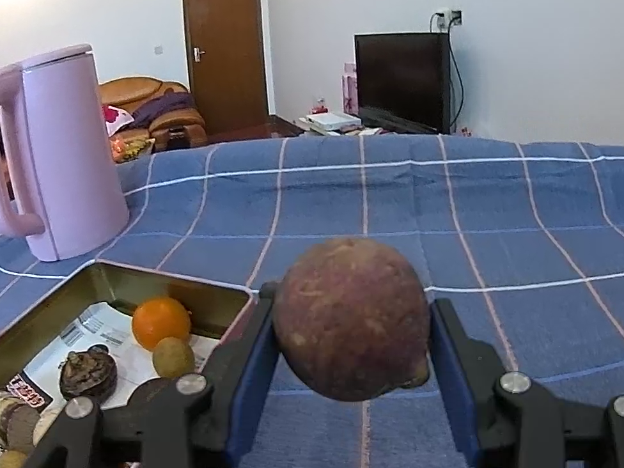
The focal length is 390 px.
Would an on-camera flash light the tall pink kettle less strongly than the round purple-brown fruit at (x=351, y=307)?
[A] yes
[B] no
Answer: [A]
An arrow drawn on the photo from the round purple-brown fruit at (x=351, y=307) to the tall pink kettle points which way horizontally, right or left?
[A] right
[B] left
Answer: [B]
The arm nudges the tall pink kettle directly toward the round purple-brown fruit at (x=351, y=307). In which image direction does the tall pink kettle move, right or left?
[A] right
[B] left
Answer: [A]
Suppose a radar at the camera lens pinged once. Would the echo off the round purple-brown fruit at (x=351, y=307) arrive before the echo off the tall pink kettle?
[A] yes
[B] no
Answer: [A]
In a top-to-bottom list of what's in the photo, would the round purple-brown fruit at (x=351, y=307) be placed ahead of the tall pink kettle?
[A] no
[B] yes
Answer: [A]
